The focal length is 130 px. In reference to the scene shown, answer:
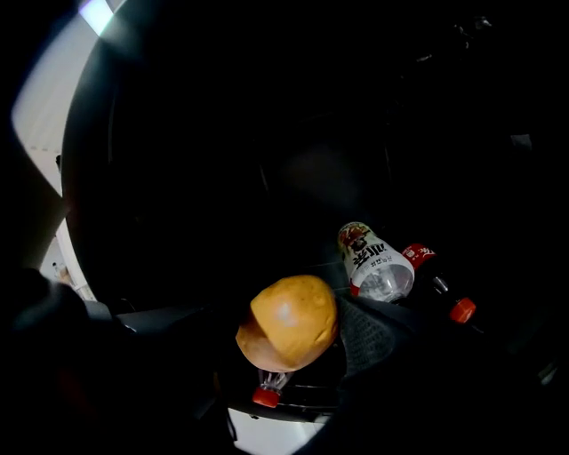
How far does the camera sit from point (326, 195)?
0.286 m

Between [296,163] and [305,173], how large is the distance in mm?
31

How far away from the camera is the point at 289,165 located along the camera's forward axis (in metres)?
0.286

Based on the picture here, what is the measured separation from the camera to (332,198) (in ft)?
0.935

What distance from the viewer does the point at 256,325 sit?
72mm

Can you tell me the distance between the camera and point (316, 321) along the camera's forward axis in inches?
2.66

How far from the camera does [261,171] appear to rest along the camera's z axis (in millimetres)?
303

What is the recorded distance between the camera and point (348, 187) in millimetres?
269

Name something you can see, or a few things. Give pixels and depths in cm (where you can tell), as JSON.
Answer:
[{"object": "red bottle cap", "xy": [264, 396]}, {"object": "clear labelled bottle", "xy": [374, 262]}, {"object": "round golden-orange food", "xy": [287, 321], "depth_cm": 6.7}, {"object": "red-capped dark bottle", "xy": [436, 283]}]

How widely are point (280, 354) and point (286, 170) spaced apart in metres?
0.306

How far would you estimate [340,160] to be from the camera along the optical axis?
25.6cm

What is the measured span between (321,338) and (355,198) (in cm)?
27.3

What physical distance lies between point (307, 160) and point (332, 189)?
0.278ft

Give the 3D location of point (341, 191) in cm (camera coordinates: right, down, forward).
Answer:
(11.7, -7.9, 27.5)

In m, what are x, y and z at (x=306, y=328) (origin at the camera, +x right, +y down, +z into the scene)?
(0.011, 0.057, 0.066)
